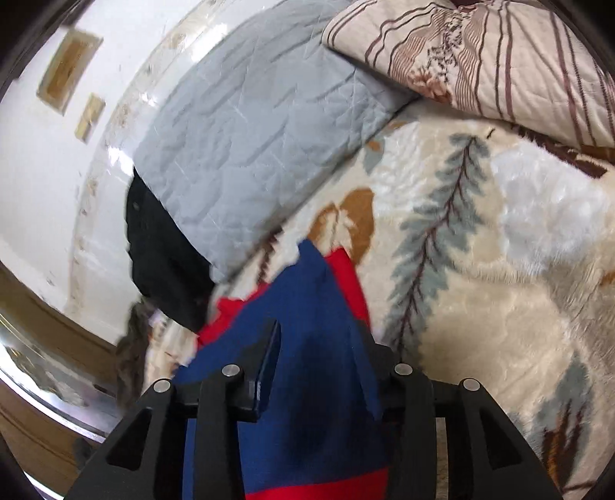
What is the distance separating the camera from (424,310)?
0.459 feet

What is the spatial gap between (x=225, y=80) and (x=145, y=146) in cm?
20.7

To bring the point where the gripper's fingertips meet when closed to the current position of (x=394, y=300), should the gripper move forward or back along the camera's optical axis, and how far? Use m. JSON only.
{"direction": "forward", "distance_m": 0.033}

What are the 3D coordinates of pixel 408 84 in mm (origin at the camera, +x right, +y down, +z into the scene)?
(115, -212, 204)

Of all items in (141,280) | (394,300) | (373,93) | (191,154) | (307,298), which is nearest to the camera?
(394,300)

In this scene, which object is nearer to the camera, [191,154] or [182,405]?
[182,405]

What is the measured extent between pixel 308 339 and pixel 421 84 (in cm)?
28.9

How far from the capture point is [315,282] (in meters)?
0.210

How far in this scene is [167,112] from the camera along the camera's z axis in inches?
12.44

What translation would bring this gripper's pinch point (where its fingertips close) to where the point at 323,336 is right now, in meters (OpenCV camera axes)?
(0.007, 0.018, 0.042)

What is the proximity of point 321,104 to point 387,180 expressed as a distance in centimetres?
16.0

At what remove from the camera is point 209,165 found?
33.0cm

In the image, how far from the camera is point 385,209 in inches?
8.28

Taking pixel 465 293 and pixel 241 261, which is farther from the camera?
pixel 241 261

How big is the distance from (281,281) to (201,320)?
25.9 cm

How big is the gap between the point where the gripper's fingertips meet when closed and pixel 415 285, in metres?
0.078

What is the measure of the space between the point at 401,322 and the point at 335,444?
9.0 cm

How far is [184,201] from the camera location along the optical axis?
353 millimetres

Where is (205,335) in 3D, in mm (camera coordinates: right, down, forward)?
(-172, 116, 346)

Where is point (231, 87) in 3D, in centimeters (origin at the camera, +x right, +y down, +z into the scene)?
(-13.2, -29.0, 29.6)

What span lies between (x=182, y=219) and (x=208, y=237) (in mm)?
66

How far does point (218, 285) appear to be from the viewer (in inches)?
18.22

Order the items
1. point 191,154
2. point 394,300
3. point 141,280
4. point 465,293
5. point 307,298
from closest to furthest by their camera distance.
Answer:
point 465,293, point 394,300, point 307,298, point 191,154, point 141,280

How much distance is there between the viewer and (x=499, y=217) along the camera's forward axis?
0.369 feet

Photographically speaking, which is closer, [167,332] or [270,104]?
[270,104]

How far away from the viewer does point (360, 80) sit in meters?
0.258

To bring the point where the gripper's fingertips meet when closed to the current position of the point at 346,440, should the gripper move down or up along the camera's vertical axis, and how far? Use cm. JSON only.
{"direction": "down", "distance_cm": 6.7}
